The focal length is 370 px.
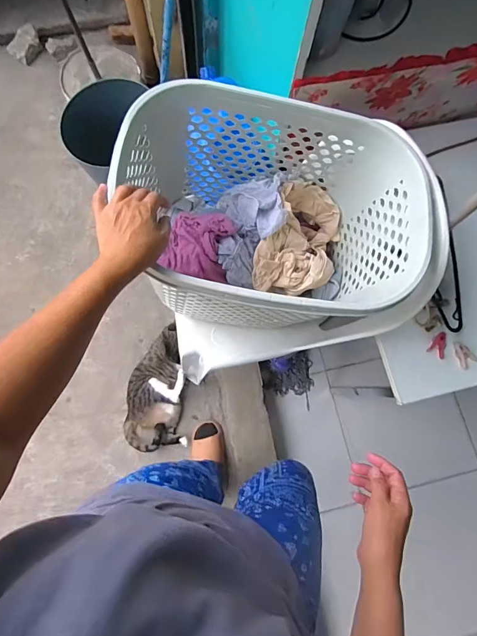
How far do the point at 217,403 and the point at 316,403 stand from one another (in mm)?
320

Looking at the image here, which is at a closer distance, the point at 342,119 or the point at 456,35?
the point at 342,119

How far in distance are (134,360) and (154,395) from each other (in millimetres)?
176

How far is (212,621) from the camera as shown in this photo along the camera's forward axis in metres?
0.277

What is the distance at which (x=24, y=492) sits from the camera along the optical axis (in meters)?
1.186

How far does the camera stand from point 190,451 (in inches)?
46.17

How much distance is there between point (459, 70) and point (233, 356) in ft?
2.449

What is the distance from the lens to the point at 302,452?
122.2cm

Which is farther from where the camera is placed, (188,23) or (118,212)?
(188,23)

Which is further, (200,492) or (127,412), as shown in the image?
(127,412)

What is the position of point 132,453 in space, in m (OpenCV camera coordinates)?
(-0.325, 0.409, 1.184)

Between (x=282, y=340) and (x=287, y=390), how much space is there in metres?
0.436

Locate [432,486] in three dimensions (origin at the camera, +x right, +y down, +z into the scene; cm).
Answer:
(62.3, 53.2, 125.7)

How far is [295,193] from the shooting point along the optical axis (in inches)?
26.74

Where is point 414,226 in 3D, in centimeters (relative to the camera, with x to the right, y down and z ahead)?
(26.3, -14.0, 54.8)

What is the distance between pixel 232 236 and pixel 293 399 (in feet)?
2.415

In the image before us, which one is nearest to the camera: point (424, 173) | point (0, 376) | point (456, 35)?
point (0, 376)

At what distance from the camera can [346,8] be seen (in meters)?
0.544

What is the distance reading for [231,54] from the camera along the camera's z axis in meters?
1.016

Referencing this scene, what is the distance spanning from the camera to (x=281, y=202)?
64.4cm

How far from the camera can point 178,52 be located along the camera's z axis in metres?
1.057

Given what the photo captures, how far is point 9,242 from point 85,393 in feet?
1.894

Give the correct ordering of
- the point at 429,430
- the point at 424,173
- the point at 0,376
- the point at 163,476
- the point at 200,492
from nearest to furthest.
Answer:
the point at 0,376 → the point at 424,173 → the point at 163,476 → the point at 200,492 → the point at 429,430
